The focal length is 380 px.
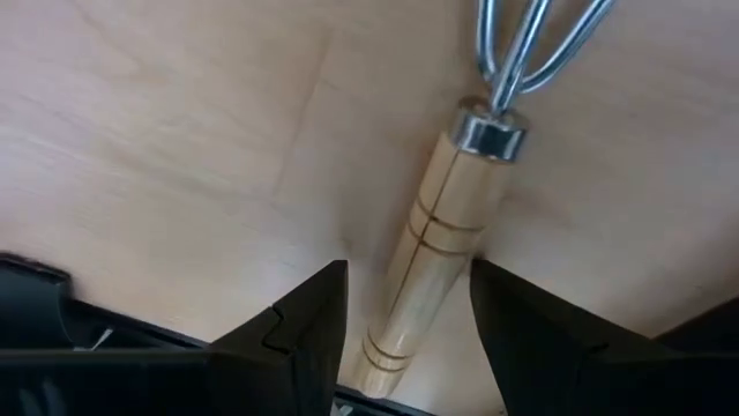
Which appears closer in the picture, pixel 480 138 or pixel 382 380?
pixel 480 138

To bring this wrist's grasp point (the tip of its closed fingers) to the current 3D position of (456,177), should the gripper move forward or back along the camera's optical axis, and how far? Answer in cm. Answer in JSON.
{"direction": "back", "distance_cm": 3.6}

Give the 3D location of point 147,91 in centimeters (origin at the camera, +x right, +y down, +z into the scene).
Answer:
(-5.1, -2.7, 8.4)

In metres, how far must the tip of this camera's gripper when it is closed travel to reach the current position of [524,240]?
0.03

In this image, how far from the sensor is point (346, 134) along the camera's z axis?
0.277ft

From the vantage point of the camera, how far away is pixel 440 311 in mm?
123

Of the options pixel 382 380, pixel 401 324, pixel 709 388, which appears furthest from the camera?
pixel 382 380

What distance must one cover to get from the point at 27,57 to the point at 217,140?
0.144 ft

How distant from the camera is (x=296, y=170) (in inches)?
3.69

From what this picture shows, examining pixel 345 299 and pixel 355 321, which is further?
pixel 355 321

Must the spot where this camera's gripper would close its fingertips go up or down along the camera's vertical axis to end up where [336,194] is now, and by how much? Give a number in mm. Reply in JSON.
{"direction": "up", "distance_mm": 22}

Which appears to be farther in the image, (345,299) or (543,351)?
(345,299)

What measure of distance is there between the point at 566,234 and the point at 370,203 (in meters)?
0.05

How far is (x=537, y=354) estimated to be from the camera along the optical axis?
0.07 meters

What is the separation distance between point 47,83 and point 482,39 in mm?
98

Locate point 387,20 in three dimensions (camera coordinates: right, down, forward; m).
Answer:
(0.003, -0.034, 0.067)

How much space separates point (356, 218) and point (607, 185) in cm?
6.1

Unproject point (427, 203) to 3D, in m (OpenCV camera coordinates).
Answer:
(0.012, -0.001, 0.081)

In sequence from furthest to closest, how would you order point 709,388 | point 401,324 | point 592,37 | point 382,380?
point 382,380, point 401,324, point 592,37, point 709,388

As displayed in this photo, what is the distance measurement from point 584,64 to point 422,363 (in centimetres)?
12.3

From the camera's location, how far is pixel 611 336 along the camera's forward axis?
0.06 m

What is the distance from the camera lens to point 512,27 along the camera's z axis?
0.06 m

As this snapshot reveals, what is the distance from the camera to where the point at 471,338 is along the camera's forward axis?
0.13 m

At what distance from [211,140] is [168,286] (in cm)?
7.7

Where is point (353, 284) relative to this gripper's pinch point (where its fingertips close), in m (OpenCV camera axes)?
(-0.016, 0.006, 0.014)

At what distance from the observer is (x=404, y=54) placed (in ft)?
0.23

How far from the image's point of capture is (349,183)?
0.09m
